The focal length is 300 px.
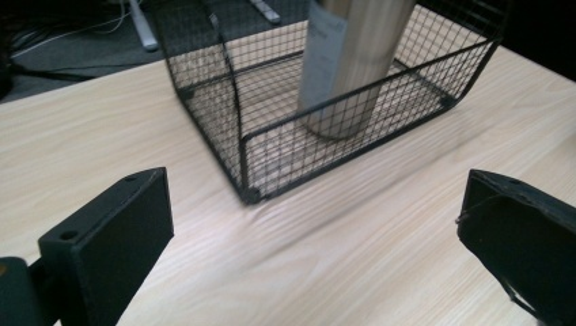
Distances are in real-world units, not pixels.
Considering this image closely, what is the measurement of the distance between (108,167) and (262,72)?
23.2cm

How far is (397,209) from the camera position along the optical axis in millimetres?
288

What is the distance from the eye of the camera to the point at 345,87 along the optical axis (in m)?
0.286

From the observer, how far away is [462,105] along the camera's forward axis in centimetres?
39.4

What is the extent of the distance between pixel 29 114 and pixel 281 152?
12.01 inches

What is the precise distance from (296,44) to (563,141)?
37.8cm

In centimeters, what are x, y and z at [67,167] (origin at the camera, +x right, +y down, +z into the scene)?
(-22.8, 0.5, 30.1)

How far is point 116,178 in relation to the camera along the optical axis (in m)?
0.295

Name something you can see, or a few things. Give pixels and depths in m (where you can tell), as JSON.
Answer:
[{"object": "cylinder", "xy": [353, 61], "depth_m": 0.268}, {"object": "basket", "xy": [285, 143]}]

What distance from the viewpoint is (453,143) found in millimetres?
349

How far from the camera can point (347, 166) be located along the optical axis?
319 millimetres

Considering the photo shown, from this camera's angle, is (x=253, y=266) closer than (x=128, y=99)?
Yes

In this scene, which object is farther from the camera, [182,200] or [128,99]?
[128,99]

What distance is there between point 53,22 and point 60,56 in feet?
1.166

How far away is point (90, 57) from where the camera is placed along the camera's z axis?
4.986ft

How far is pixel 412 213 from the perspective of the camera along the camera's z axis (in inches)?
11.24

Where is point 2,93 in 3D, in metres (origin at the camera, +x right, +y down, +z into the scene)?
(-1.267, -0.311, 1.299)
